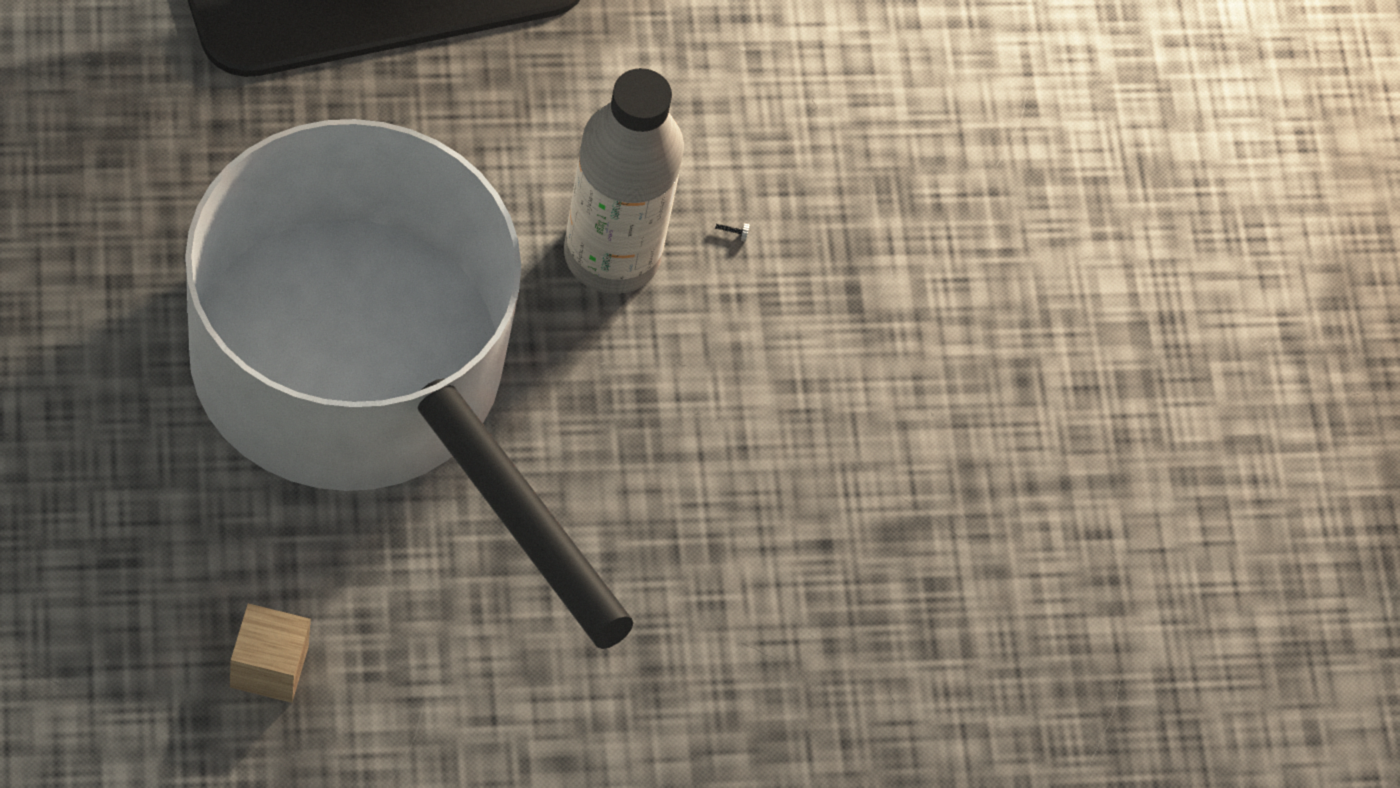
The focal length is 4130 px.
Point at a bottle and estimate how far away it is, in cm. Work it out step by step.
Location: (625, 186)
Edge pixels: (577, 171), (675, 190)
Span in the image = √((675 − 577)² + (190 − 171)²) = 100 px
Actual span ≈ 5.2 cm
Depth = focal length × actual span / span in the image = 4130 × 5.2 / 100 = 214.8 cm
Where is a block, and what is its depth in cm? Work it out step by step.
Location: (269, 653)
Edge pixels: (259, 694), (280, 611)
Span in the image = √((280 − 259)² + (694 − 611)²) = 86 px
Actual span ≈ 4.4 cm
Depth = focal length × actual span / span in the image = 4130 × 4.4 / 86 = 211.3 cm
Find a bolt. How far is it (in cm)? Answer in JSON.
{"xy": [734, 230], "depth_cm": 223.9}
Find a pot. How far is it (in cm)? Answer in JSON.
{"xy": [369, 316], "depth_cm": 218.9}
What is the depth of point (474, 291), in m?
2.203
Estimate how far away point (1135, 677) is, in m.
2.142
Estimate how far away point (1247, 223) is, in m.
2.286
